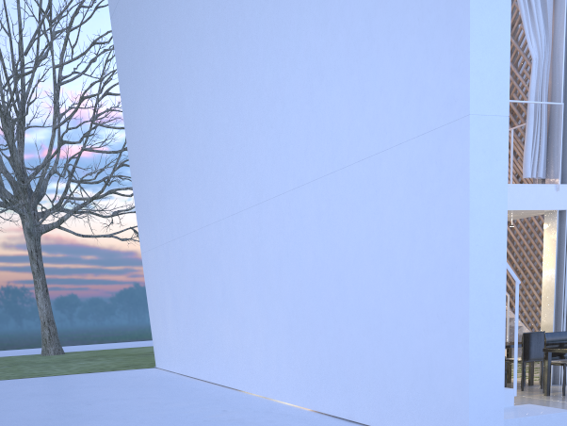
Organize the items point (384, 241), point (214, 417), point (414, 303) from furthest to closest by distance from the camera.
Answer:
1. point (214, 417)
2. point (384, 241)
3. point (414, 303)

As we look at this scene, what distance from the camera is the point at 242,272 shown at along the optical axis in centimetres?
670

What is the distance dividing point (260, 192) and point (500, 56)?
2745 millimetres

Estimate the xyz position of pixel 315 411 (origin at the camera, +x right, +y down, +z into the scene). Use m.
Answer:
(0.20, 1.23, 5.34)

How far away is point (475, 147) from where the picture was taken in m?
3.61

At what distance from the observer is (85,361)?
1306 centimetres

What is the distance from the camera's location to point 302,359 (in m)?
5.49

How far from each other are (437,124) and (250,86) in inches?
103

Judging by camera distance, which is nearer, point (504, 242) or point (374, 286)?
point (504, 242)

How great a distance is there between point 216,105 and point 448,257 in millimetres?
3714

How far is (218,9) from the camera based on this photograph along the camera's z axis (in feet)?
22.5

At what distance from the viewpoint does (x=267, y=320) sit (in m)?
6.18

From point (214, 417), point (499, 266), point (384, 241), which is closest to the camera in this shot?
point (499, 266)

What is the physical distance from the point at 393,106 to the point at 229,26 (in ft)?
8.71

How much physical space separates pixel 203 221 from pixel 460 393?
446 centimetres

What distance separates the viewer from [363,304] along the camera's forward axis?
457cm

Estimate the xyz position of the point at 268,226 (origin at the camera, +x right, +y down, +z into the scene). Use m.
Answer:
(-0.10, 0.09, 6.04)

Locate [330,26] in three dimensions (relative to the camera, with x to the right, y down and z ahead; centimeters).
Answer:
(26, -89, 496)

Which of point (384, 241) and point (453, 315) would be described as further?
point (384, 241)

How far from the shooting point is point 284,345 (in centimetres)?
582

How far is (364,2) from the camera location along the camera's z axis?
455 centimetres

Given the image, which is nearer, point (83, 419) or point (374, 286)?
point (374, 286)

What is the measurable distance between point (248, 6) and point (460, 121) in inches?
112
